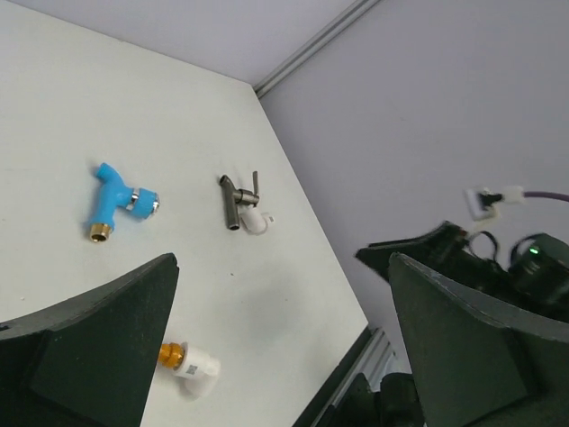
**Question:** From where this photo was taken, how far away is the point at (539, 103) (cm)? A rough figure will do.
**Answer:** 69cm, roughly.

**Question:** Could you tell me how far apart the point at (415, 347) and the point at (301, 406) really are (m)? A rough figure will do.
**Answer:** 0.51m or so.

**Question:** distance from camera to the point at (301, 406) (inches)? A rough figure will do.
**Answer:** The point at (301, 406) sits about 22in away.

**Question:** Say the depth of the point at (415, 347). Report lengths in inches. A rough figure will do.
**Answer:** 5in or so.

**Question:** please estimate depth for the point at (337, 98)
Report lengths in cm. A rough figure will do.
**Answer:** Close to 90cm.

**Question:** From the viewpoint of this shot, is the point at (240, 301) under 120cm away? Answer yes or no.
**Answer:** Yes

